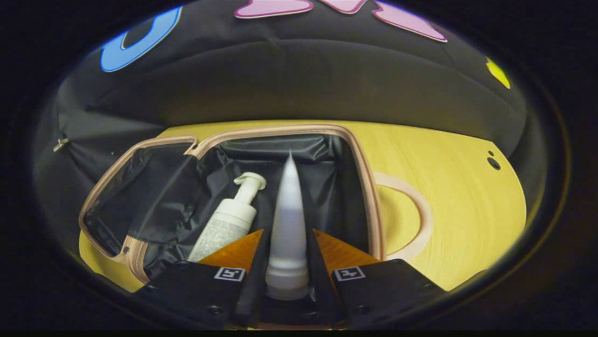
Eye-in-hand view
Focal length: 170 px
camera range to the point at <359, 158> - 18 centimetres
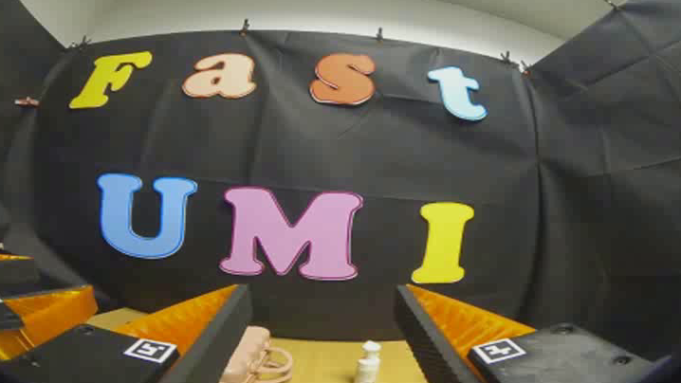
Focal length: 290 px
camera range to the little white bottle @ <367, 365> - 49 centimetres
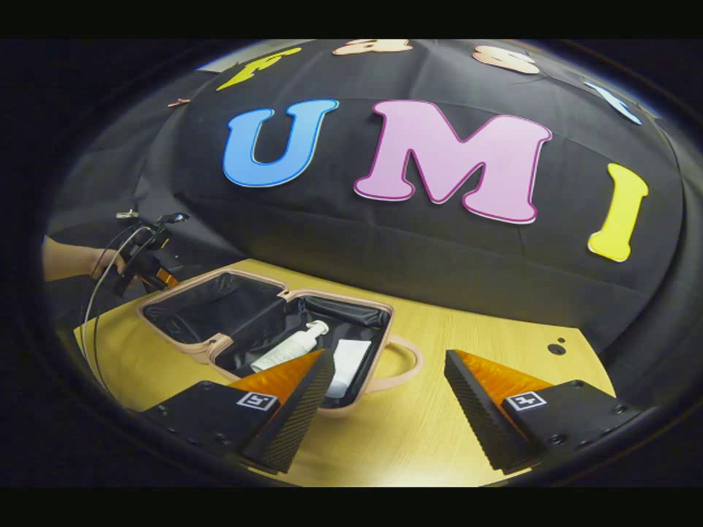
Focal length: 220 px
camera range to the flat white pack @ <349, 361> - 31 centimetres
